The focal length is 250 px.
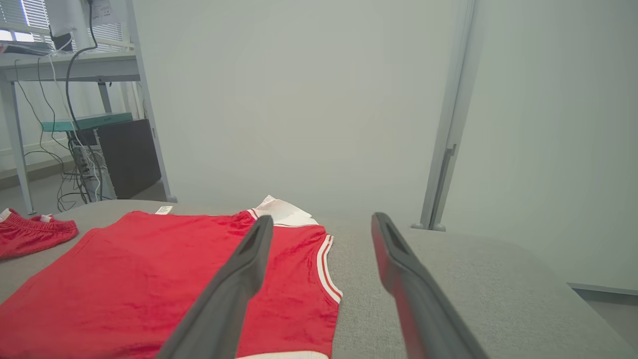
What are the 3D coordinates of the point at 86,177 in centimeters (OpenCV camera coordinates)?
(-137.0, -13.3, 141.0)

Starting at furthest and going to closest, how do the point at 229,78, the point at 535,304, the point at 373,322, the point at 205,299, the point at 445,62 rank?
the point at 229,78 > the point at 445,62 > the point at 535,304 > the point at 373,322 > the point at 205,299

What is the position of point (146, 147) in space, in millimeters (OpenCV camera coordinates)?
(-1231, -375, 1738)

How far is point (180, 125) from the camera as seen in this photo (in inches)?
34.00

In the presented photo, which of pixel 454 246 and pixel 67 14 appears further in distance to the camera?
pixel 67 14

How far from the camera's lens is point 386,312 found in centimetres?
29.8

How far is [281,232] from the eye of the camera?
0.449 m

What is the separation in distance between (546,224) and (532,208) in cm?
7.4

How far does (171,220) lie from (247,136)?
1.380ft

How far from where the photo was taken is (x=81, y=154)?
137.4 centimetres

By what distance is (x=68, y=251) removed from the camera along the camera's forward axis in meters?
0.387

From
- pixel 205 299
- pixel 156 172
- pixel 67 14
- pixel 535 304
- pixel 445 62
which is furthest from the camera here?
pixel 156 172

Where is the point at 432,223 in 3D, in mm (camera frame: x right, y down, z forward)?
(371, 75, 801)

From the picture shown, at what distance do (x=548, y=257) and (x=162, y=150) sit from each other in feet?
4.525

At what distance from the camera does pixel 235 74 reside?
755 millimetres

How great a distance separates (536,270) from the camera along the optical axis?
0.402 meters

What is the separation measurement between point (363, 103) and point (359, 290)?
0.560m

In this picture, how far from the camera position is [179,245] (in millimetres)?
411

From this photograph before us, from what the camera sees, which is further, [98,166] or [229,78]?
[98,166]

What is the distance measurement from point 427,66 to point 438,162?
265 mm

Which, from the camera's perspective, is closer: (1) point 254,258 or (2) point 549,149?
(1) point 254,258

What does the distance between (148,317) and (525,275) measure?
0.534 m

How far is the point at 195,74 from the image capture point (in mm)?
781
